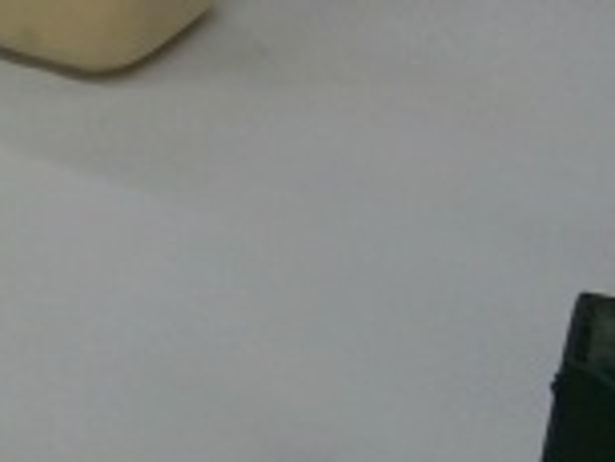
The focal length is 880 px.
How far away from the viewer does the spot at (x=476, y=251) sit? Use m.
The depth is 0.24 m.
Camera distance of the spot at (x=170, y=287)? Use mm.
The depth is 215 mm.
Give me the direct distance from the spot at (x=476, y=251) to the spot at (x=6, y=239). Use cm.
About 12 cm.
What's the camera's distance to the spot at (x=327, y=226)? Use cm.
I'd say 24 cm.
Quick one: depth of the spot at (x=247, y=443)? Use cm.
Somewhere near 18 cm.
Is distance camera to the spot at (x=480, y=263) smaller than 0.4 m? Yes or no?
yes
